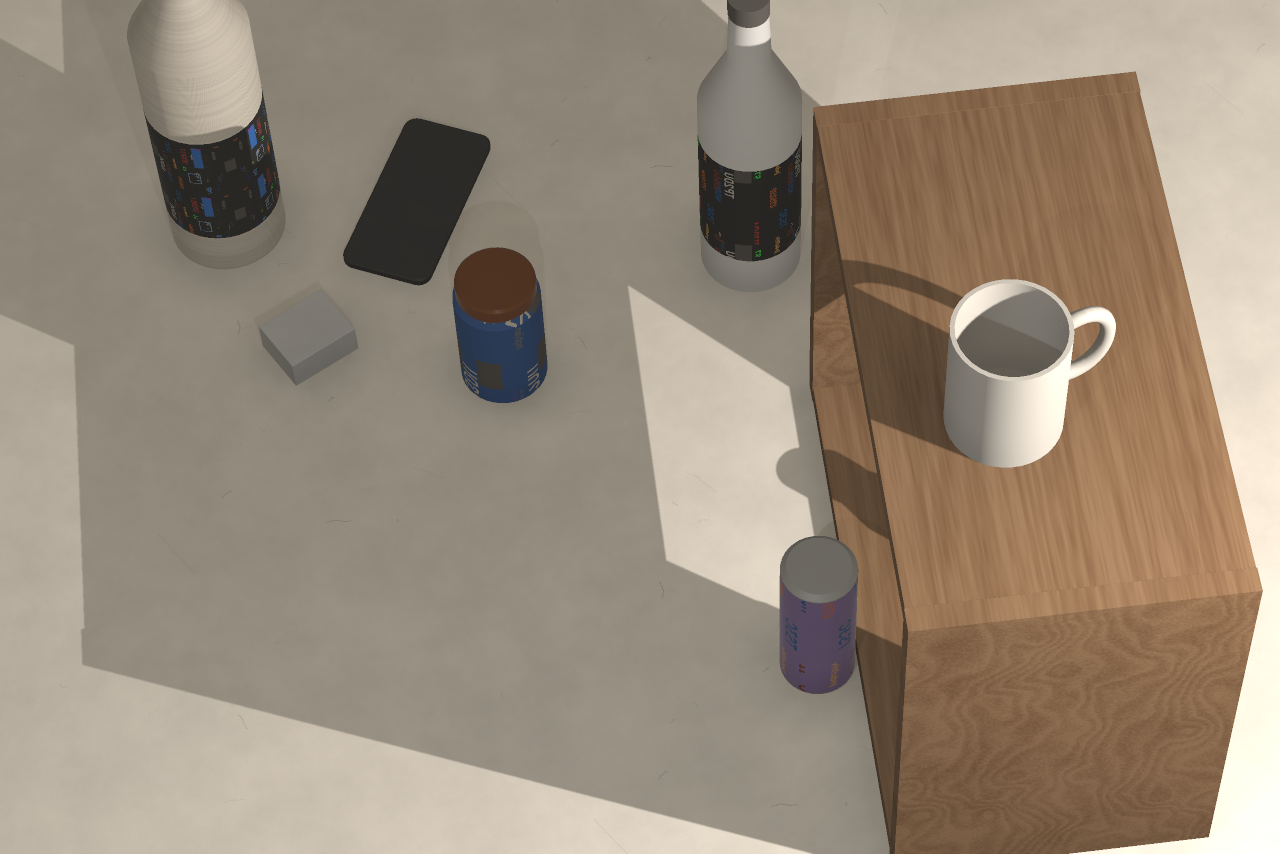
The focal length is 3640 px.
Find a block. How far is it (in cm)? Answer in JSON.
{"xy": [308, 337], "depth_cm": 271.2}
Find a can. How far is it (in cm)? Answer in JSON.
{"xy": [818, 614], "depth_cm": 246.5}
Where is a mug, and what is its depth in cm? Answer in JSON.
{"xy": [1014, 347], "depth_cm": 228.7}
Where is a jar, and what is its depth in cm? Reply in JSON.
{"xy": [499, 325], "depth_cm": 262.0}
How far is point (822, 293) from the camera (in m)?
2.58
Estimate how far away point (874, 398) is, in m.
2.30
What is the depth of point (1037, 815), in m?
2.43
